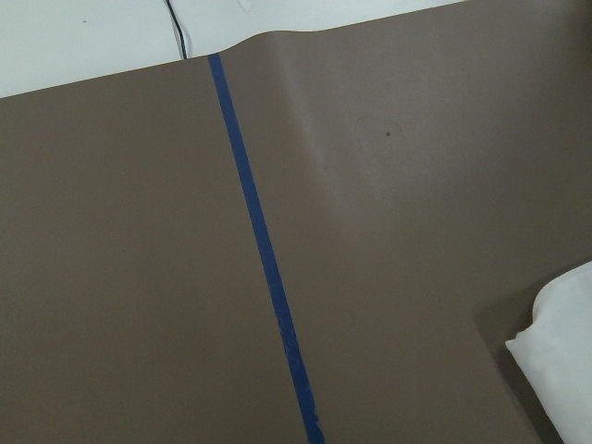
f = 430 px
Question: I want the one farther from the camera, point (438,397) or point (510,182). Tell me briefly.
Answer: Point (510,182), it's more distant.

Question: Tell me whether point (207,60) is closer to the camera than point (399,261).
Answer: no

Question: What depth would a depth sensor at the camera report for point (87,186)? Tell me briefly.
Answer: Depth: 0.330 metres.

Question: Please tell me the depth of point (186,294) as seen from the camera. Tell me briefly.
Answer: Around 0.304 metres.

Question: Check: point (548,137) nearer than 0.8 metres to camera?
Answer: yes

